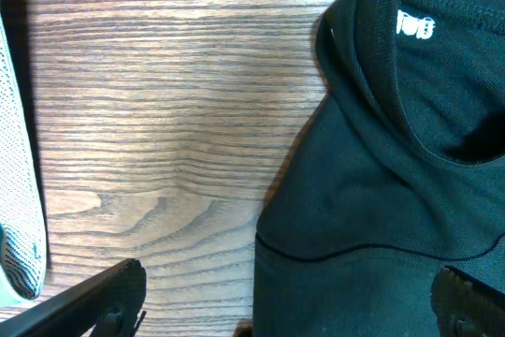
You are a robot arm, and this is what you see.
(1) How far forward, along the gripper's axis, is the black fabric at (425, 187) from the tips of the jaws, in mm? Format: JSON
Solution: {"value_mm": 56}
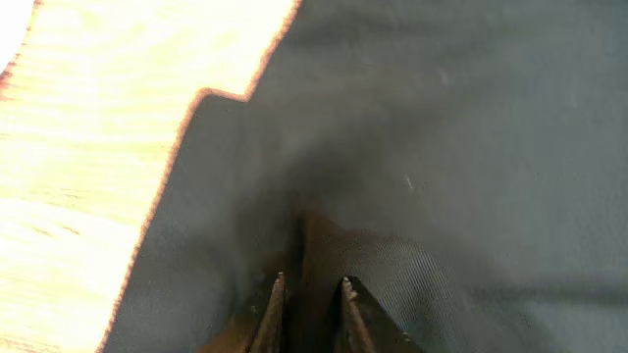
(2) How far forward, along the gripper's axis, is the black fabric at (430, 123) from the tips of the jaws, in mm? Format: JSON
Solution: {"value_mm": 102}
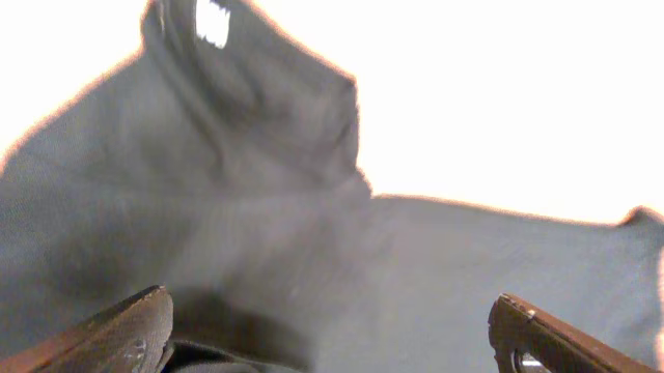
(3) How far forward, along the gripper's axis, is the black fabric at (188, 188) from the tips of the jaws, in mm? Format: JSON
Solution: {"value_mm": 104}
